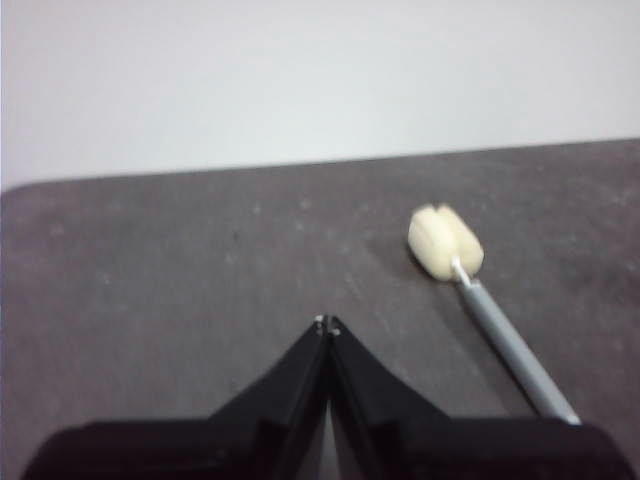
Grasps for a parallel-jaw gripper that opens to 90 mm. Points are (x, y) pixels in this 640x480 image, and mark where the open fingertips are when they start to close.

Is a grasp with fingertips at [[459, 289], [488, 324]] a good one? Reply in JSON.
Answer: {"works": false, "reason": "too_narrow"}

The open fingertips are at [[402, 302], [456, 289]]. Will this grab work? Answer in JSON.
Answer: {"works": false, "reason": "finger_hits_object"}

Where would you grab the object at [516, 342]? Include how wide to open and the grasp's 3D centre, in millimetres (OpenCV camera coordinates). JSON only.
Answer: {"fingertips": [[443, 310], [497, 297]], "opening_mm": 53, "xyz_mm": [121, 53, 384]}

